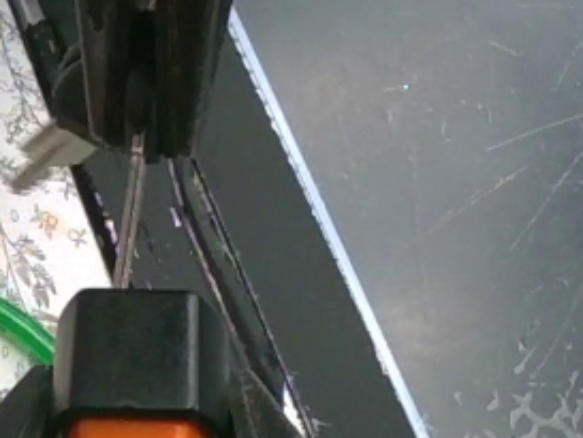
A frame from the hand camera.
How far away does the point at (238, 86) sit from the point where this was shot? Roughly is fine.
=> about 531 mm
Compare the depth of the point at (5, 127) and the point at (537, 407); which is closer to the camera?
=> the point at (5, 127)
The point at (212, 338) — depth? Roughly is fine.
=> about 115 mm
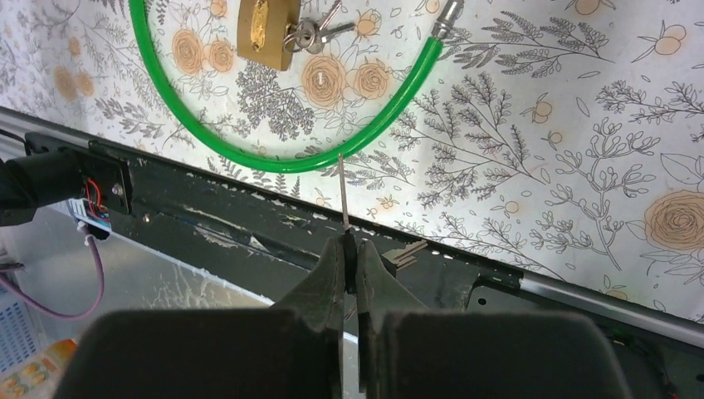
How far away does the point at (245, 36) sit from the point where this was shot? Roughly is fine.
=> about 284 mm
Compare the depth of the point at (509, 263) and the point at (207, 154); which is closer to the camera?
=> the point at (509, 263)
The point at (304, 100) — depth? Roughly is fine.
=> about 299 mm
